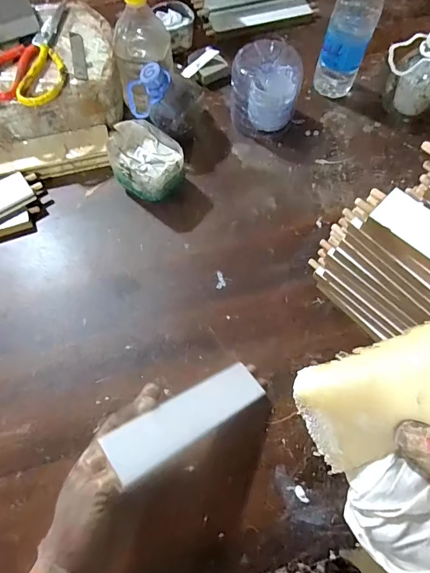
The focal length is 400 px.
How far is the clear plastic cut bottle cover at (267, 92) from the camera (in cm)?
62.5
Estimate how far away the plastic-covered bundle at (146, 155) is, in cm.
57.3
